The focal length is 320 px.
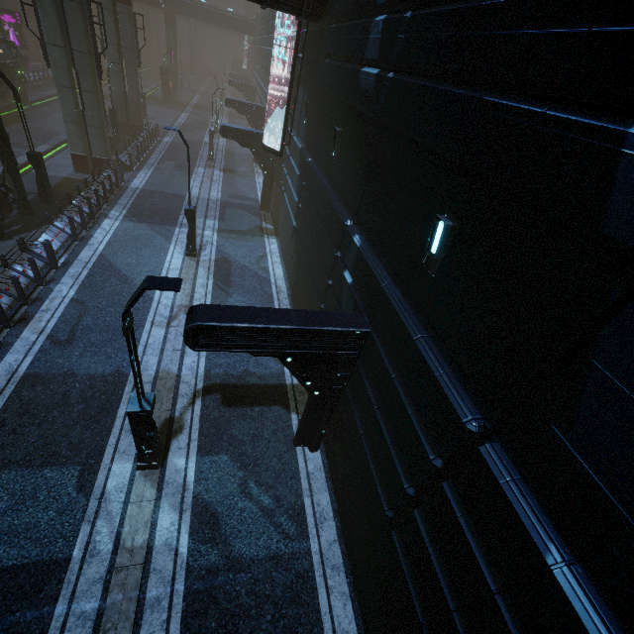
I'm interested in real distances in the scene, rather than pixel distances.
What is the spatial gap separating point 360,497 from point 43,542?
675 centimetres

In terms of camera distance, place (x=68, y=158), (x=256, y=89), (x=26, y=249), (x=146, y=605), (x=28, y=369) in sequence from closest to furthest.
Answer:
(x=146, y=605), (x=28, y=369), (x=26, y=249), (x=68, y=158), (x=256, y=89)

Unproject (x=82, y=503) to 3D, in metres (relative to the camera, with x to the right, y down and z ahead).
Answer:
(-5.38, 4.29, 7.28)

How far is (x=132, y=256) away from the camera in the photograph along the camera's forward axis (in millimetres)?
15062

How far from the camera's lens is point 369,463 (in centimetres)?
640

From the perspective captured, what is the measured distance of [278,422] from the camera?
1001 cm

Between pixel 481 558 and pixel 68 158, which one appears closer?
pixel 481 558

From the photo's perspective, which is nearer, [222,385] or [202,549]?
[202,549]

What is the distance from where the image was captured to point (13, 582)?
6086 millimetres

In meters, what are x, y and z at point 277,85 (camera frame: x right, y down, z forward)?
(-2.84, -16.78, 23.00)

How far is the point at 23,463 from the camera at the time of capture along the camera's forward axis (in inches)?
300

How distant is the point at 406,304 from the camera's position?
5.74 m

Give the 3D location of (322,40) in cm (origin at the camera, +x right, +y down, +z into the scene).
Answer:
(20, -996, 1141)

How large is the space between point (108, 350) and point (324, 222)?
840cm

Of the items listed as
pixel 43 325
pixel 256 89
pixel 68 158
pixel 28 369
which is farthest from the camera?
pixel 256 89

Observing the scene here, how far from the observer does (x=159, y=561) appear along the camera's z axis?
22.4 feet

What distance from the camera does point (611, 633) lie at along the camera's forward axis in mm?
2541

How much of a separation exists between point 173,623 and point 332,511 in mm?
3951

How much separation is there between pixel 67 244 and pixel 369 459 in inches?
627

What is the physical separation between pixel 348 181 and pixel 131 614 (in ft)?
35.6

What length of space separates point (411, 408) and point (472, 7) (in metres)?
5.73

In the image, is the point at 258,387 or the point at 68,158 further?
the point at 68,158

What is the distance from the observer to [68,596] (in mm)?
6109
